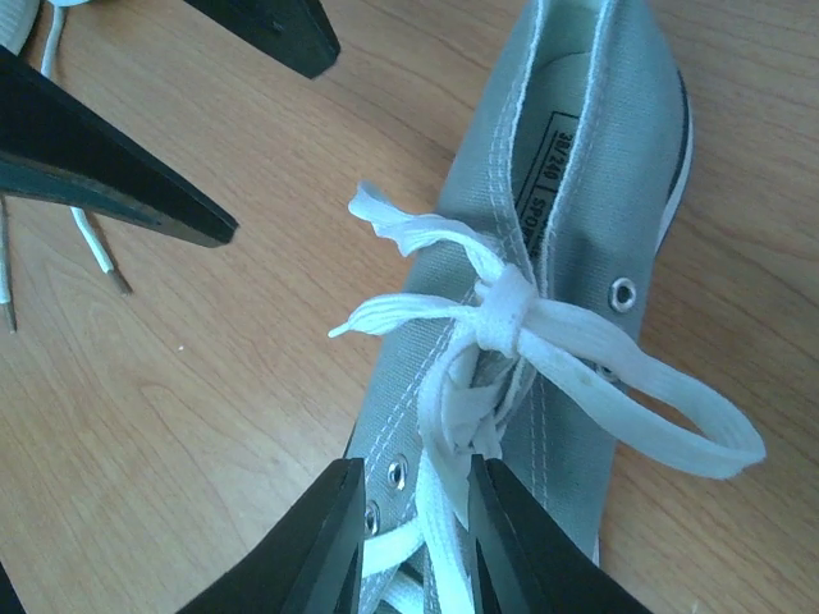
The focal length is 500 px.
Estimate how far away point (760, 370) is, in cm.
14.5
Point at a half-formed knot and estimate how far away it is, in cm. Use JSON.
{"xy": [507, 299], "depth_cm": 9.8}
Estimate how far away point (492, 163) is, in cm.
12.6
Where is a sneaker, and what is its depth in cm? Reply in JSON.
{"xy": [553, 204], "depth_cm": 12.7}
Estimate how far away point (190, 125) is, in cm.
25.4
